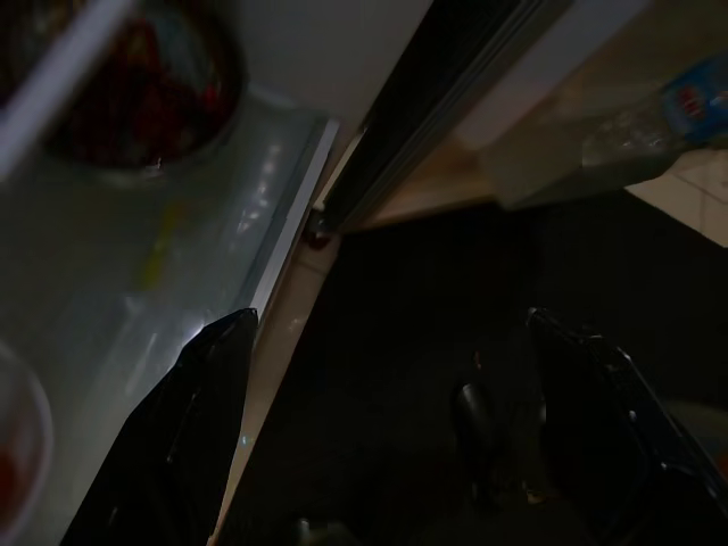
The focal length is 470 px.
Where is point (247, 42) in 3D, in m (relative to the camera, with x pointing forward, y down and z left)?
(0.368, -0.183, 0.097)

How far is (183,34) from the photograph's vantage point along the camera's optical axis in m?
0.344

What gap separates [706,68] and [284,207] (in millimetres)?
365

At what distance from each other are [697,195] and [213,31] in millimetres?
1095

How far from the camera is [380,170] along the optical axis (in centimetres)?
49.6

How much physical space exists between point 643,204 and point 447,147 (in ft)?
2.333

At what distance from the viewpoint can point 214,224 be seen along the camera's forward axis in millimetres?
382

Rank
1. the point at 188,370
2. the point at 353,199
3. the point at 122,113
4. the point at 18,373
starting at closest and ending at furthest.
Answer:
1. the point at 188,370
2. the point at 18,373
3. the point at 122,113
4. the point at 353,199

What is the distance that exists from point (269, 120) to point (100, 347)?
23.4 cm

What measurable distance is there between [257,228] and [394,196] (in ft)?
0.736

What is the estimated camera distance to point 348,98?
1.303ft

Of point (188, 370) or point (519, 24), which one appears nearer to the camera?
point (188, 370)

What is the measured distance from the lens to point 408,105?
408 mm

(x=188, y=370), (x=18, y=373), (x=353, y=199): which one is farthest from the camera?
(x=353, y=199)

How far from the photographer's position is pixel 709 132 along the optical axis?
1.295 feet

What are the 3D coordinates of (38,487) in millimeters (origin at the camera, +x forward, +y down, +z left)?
(275, 127, 196)

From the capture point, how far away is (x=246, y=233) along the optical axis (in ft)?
1.280

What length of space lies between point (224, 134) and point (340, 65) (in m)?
0.111

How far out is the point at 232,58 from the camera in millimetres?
330

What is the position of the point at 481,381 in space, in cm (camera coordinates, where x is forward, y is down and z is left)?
(74.0, 17.3, -17.9)

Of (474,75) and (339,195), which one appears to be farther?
(339,195)

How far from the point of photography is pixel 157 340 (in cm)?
34.2
